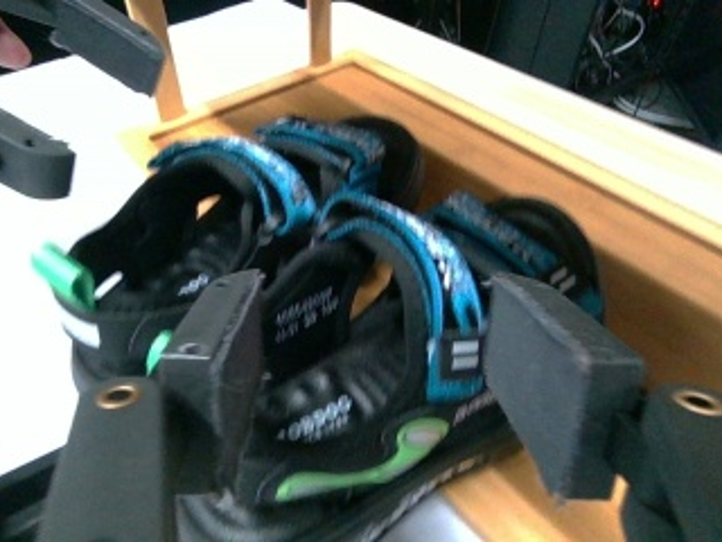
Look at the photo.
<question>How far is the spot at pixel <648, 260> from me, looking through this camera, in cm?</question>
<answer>27 cm.</answer>
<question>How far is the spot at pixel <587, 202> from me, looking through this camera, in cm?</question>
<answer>30 cm.</answer>
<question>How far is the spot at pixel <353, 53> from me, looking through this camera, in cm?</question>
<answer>43 cm.</answer>
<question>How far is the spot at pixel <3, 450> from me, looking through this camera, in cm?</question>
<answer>19 cm.</answer>
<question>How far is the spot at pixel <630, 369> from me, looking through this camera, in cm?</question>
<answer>7 cm.</answer>
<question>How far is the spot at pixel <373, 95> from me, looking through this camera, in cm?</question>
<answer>39 cm.</answer>
